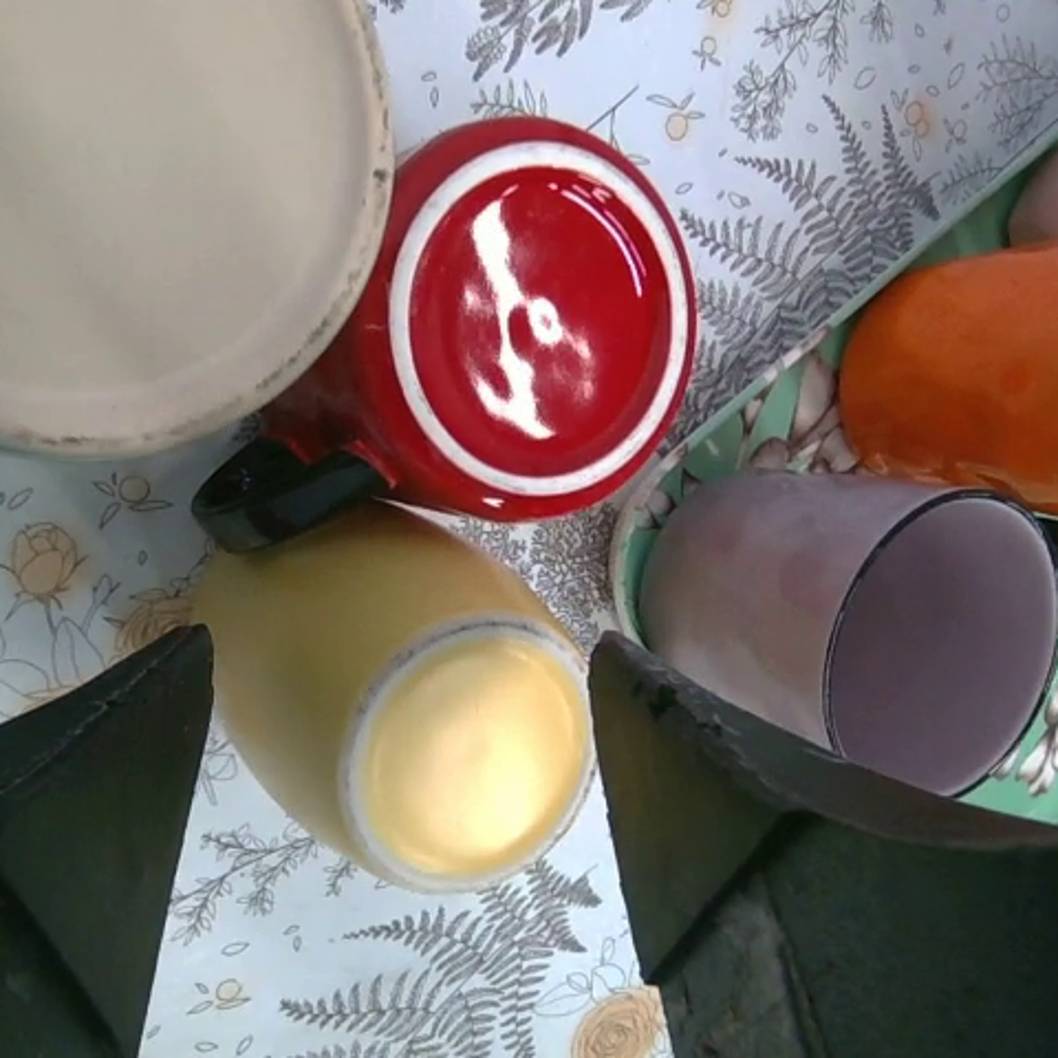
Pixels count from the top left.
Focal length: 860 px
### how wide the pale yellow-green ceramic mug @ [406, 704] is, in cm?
Roughly 8.8 centimetres

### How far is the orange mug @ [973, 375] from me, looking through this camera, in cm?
Roughly 25.9 centimetres

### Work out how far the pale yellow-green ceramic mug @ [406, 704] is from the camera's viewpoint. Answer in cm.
Roughly 15.4 centimetres

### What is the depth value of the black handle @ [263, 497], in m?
Roughly 0.189 metres

